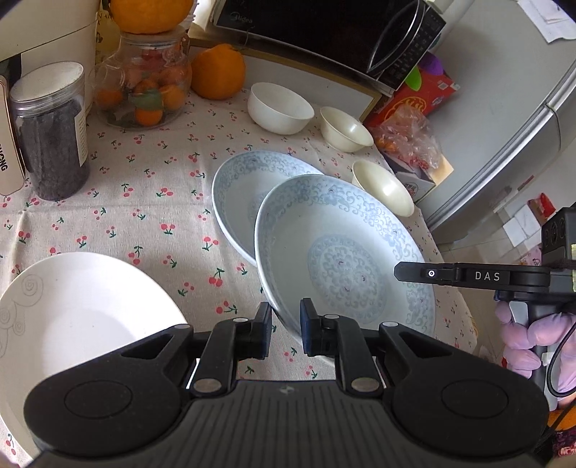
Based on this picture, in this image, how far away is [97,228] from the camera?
0.663 ft

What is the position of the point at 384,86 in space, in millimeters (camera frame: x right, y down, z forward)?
(259, -416, 581)

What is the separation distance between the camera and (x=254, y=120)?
38.1cm

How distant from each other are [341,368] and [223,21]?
1.528 ft

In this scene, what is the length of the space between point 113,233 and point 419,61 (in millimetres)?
741

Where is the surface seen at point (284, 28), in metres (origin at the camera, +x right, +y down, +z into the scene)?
(-0.003, -0.369, 0.346)

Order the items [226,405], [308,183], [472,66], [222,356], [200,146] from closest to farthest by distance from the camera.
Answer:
[226,405]
[222,356]
[308,183]
[200,146]
[472,66]

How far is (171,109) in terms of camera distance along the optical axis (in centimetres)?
30.4

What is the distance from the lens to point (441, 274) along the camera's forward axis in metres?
0.19

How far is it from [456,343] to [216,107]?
51.7 cm

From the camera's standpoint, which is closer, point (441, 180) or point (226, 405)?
point (226, 405)

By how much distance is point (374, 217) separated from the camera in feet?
0.79

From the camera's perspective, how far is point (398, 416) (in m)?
0.05

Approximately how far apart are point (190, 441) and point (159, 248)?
0.684ft

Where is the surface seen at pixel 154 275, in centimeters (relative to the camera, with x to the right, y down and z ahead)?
(-11.1, 2.6, 20.7)

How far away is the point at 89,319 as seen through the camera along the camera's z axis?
0.521ft

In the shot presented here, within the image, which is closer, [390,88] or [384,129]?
[390,88]

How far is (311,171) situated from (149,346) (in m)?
0.30

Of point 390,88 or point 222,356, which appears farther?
point 390,88

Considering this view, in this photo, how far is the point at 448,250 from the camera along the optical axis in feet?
3.71

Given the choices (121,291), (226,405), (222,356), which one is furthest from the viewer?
(121,291)

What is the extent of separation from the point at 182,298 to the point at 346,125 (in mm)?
449

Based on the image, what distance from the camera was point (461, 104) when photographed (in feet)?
2.31
